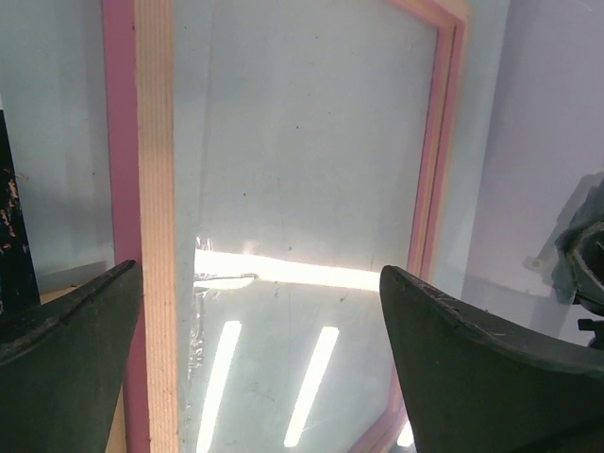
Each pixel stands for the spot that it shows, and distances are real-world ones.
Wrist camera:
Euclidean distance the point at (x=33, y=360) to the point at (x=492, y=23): 0.559 m
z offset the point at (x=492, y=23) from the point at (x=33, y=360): 0.414 m
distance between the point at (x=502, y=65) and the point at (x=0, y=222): 0.608 m
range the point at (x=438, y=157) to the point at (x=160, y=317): 0.317 m
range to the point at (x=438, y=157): 0.399 m
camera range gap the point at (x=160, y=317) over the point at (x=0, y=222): 0.046 m
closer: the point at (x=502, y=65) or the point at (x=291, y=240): the point at (x=291, y=240)
